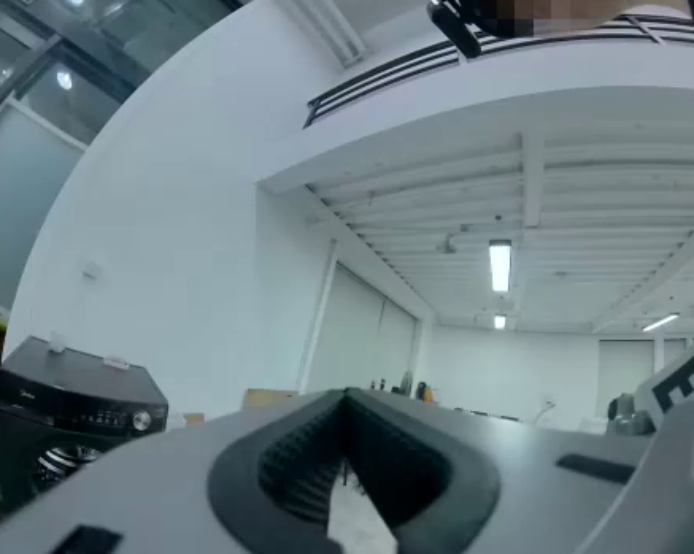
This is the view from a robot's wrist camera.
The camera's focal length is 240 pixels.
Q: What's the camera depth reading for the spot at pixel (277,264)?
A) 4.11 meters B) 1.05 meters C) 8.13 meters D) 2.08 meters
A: D)
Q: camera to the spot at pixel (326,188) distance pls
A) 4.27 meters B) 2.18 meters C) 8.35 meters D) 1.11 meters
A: B)
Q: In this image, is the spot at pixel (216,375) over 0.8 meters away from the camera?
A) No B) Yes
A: B)
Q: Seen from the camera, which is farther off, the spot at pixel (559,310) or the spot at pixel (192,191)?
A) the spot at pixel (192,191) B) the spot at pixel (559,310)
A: B)
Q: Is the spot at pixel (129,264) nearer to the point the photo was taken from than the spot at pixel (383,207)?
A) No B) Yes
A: B)
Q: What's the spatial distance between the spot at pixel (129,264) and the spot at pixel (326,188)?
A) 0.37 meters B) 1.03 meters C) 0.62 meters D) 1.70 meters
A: D)
